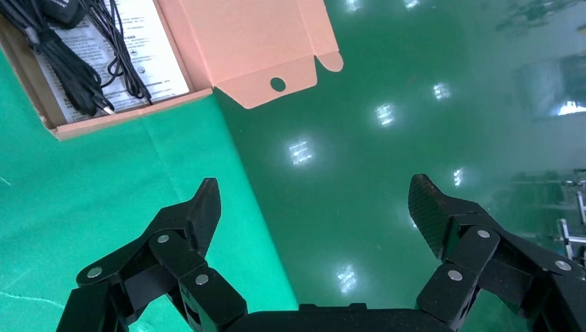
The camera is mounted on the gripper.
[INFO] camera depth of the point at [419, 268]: 0.752 m
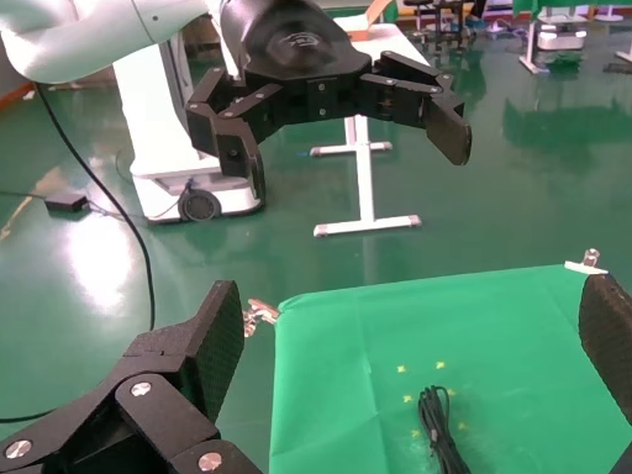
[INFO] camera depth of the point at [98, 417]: 0.100 m
